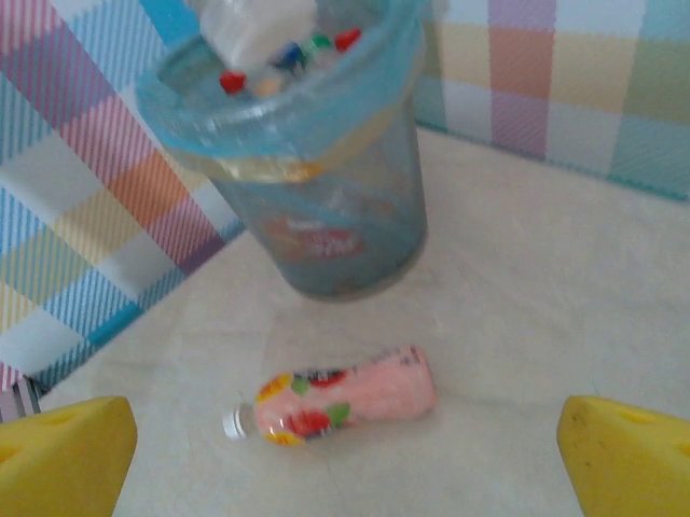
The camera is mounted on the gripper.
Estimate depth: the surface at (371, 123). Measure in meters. 0.341 m
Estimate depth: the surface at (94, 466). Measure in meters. 0.080 m
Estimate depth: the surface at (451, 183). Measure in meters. 0.609 m
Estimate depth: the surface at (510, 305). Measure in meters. 0.458 m
